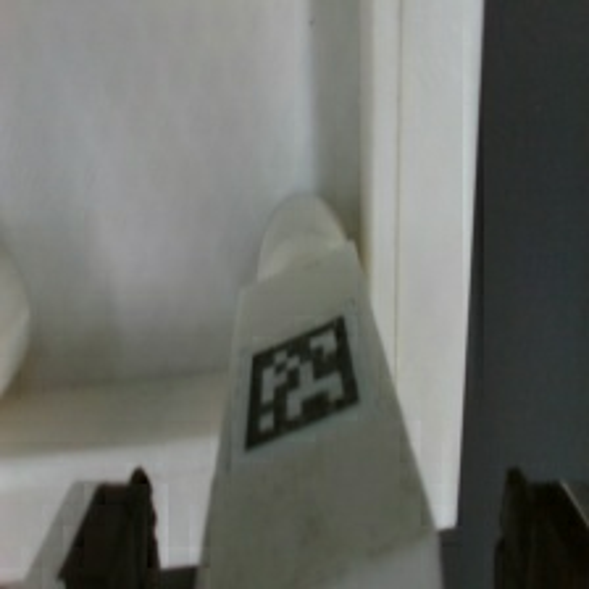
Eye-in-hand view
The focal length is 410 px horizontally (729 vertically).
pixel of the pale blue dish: not in frame
